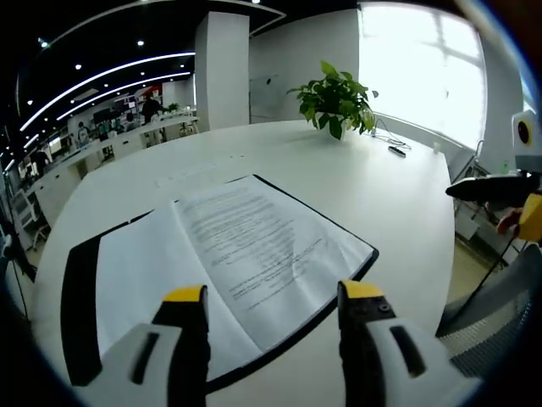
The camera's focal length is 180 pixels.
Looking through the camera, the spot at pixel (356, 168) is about 479 mm away.
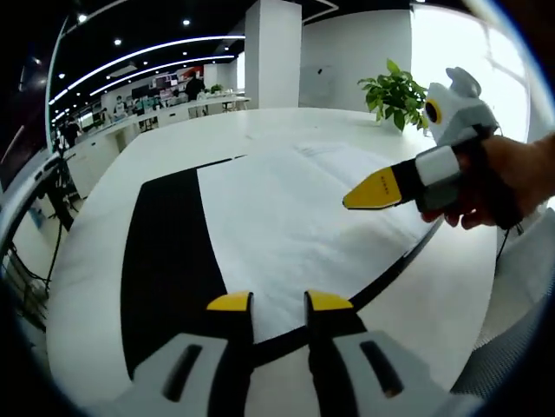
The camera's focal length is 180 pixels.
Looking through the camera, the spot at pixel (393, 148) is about 466 mm away.
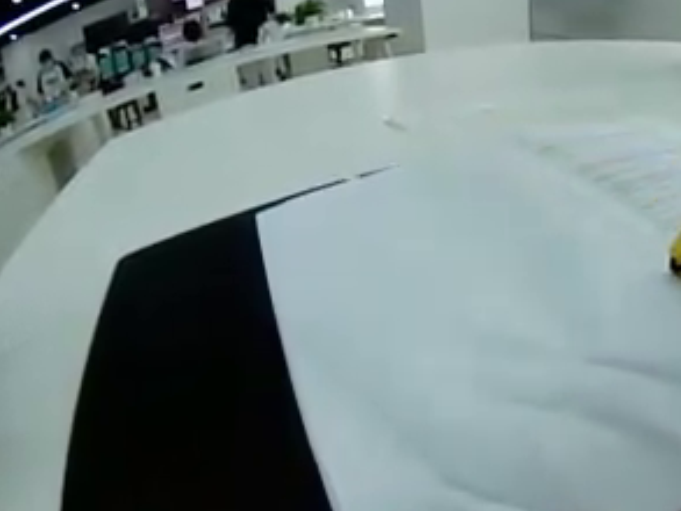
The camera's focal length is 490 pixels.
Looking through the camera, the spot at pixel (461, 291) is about 206 mm away.
